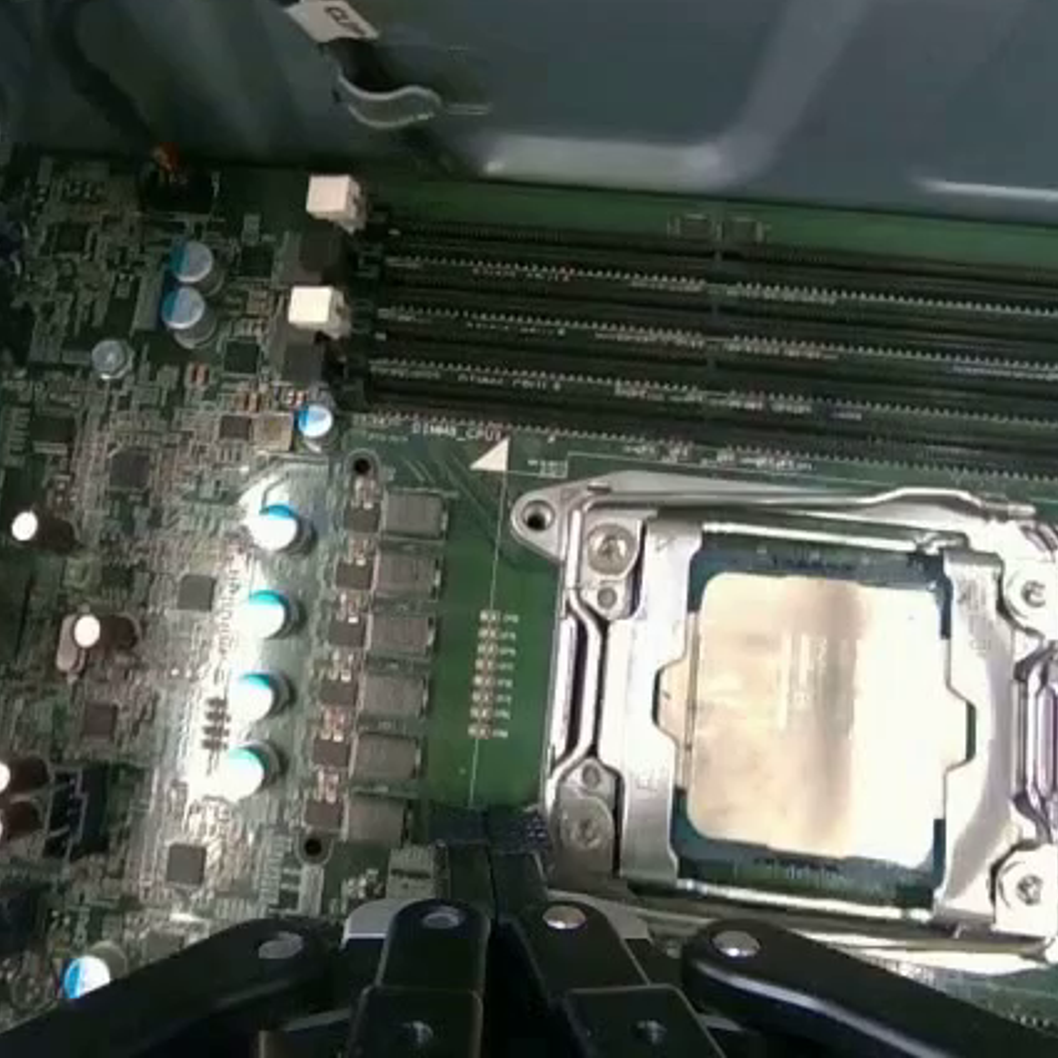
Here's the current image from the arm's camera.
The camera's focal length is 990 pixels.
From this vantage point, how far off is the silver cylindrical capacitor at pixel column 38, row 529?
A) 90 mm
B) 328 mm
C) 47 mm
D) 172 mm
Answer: D
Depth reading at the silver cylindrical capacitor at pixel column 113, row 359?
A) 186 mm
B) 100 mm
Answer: A
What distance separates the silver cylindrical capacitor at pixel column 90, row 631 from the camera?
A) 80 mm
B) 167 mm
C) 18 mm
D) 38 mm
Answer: B
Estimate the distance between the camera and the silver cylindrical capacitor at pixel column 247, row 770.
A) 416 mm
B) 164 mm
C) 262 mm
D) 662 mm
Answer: B
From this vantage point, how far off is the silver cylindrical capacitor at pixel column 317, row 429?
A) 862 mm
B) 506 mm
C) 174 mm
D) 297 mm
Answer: C
